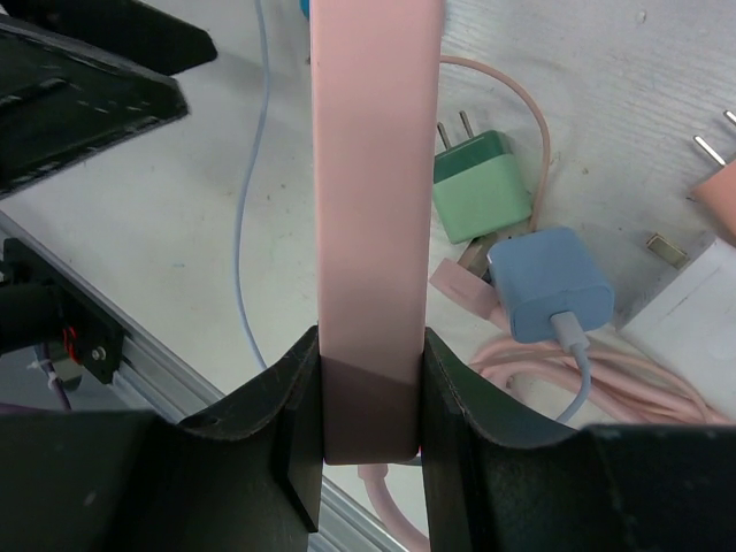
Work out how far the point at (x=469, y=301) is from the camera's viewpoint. 227 mm
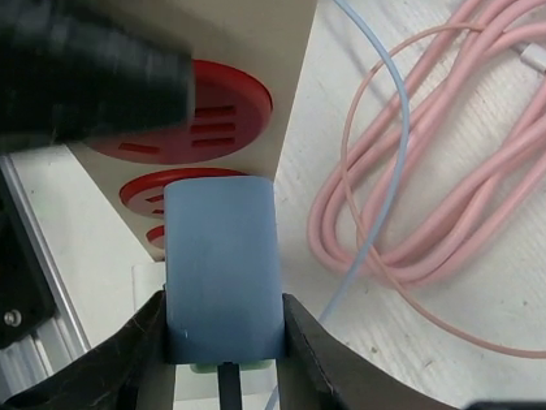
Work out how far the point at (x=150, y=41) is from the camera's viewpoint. 61 mm
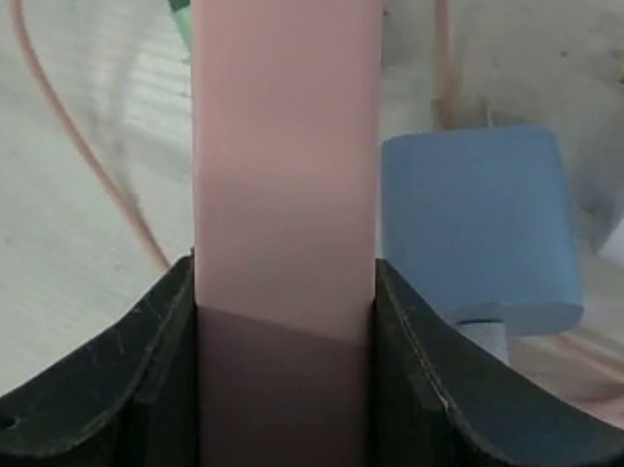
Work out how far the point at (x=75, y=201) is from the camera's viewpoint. 247 mm
